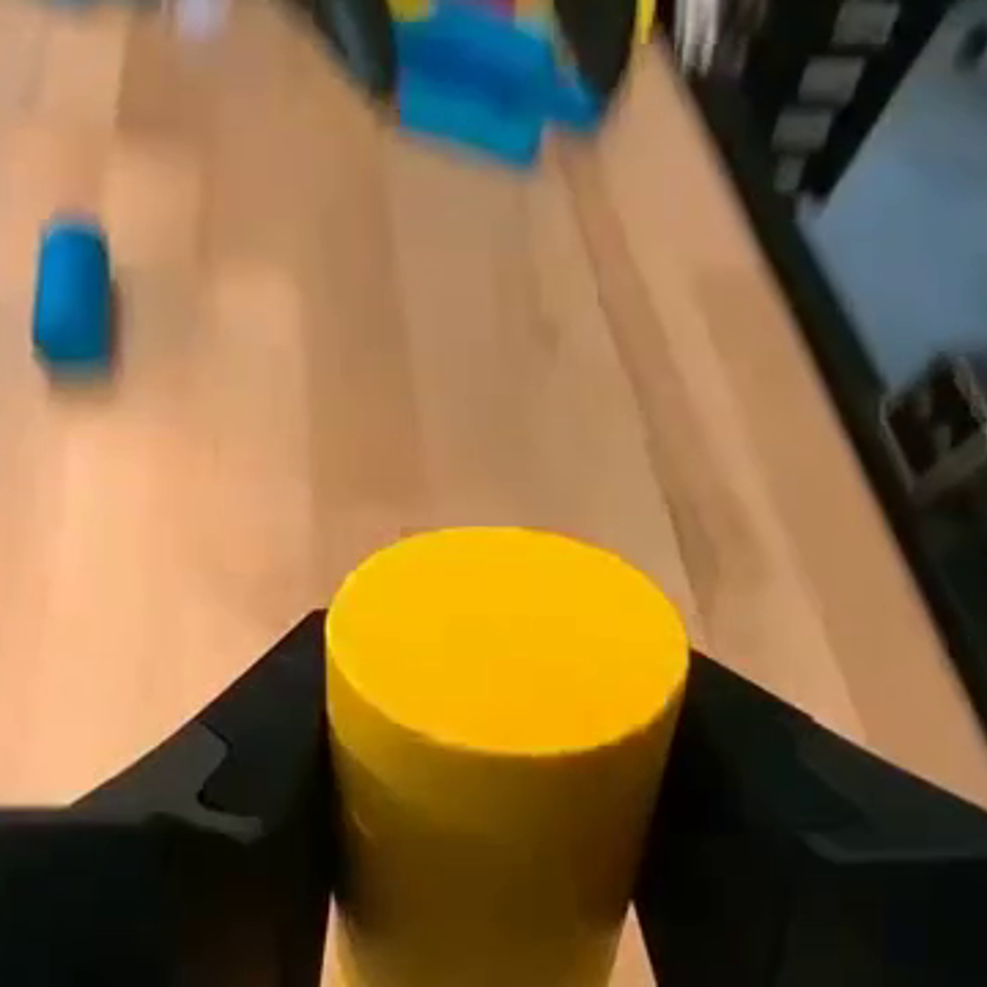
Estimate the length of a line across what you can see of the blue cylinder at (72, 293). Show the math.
Actual span ~ 2.9 cm
Edges: (37, 293), (111, 293)
Apparent span = 111 - 37 = 74 px
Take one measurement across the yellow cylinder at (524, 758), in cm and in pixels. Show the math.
Actual span ~ 2.7 cm
Edges: (335, 758), (664, 758)
Apparent span = 664 - 335 = 329 px
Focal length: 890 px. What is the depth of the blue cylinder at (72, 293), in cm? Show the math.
Depth = focal length * actual span / apparent span = 890 * 2.9 / 74 = 34.9 cm
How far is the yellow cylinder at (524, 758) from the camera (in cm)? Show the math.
Depth = focal length * actual span / apparent span = 890 * 2.7 / 329 = 7.3 cm
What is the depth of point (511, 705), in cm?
6.9
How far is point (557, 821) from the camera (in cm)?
6.9
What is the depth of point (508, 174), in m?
0.47
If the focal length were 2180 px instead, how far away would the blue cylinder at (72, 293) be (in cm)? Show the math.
Depth = focal length * actual span / apparent span = 2180 * 2.9 / 74 = 85.4 cm
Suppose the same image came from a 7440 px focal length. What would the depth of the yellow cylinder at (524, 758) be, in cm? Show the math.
Depth = focal length * actual span / apparent span = 7440 * 2.7 / 329 = 61.1 cm
